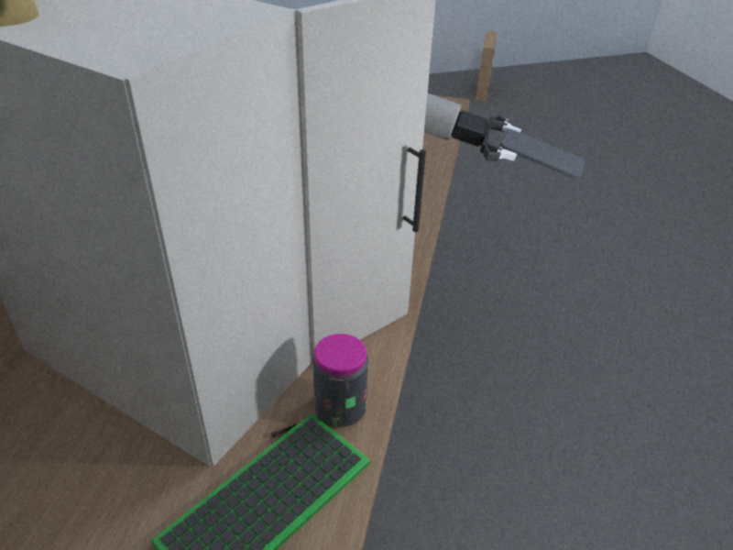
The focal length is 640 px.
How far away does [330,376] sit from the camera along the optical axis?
37.84 inches

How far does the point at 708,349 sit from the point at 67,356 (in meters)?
2.062

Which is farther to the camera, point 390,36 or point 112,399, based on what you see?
point 112,399

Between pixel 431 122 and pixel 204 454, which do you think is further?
pixel 431 122

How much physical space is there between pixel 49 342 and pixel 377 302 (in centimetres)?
56.0

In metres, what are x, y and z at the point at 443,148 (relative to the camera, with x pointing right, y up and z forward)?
(0.214, 0.352, 1.779)

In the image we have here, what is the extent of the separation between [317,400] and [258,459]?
0.127 m

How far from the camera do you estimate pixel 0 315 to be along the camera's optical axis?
1218 mm

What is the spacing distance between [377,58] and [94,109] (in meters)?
0.388

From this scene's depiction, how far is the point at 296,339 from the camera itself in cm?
106.1

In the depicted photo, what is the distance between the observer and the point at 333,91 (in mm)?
845

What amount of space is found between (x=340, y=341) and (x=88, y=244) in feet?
1.288

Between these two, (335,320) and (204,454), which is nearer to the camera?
(204,454)

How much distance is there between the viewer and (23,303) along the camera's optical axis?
1.028 metres

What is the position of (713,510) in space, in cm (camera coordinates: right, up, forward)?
(95.1, -64.5, 174.6)

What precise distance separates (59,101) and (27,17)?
12.3 cm

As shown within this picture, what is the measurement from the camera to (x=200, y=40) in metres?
0.671

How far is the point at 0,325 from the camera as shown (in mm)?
1197

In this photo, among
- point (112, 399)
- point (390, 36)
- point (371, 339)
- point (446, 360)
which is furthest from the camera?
point (446, 360)

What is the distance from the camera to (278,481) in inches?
37.00

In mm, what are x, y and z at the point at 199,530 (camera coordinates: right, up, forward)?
(-230, -351, 875)

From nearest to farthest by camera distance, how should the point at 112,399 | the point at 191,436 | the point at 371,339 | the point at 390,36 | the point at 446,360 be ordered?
1. the point at 390,36
2. the point at 191,436
3. the point at 112,399
4. the point at 371,339
5. the point at 446,360

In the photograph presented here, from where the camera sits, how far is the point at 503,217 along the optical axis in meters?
2.833
